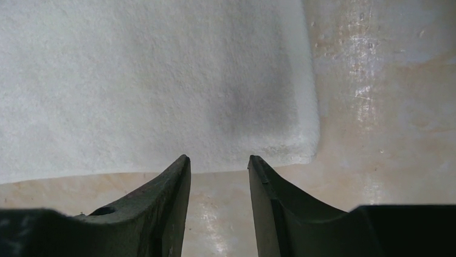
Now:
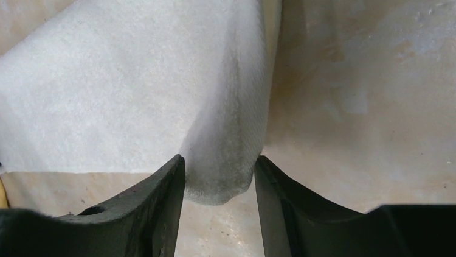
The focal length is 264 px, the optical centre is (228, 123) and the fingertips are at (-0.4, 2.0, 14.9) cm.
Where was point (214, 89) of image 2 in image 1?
[213, 82]
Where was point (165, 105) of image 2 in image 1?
[149, 98]
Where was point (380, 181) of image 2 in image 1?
[332, 168]
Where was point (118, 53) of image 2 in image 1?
[92, 39]
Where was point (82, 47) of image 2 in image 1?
[38, 30]
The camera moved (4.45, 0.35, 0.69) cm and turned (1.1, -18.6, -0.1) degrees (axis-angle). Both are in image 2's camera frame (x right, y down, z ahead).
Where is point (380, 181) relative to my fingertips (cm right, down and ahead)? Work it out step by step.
In image 1: (332, 168)
Lens distortion: small
With the camera's turn undone = (332, 168) rotated by (-1.1, 18.6, 0.1) degrees = (451, 184)
Shift in x = 451 - 380 = 71 px
Pixels from centre = 451 - 228 = 223 px
Depth = (focal length * move right - pixels from centre * move ahead) / shift = (264 * 4.45 - 223 * 0.69) / 71 = (1174.8 - 153.87) / 71 = 1020.93 / 71 = 14.4 cm
Right of the camera = (x - centre x) * depth / focal length = (380 - 228) * 14.4 / 264 = 8.3 cm
Down from the camera = (y - centre y) * depth / focal length = (181 - 123) * 14.4 / 264 = 3.2 cm
Offset = (right, down, depth) - fingertips = (8.3, 3.2, 14.4) - (-0.4, 2.0, 14.9) = (8.7, 1.2, -0.5) cm
If I closed now, would that point be between the fingertips? no
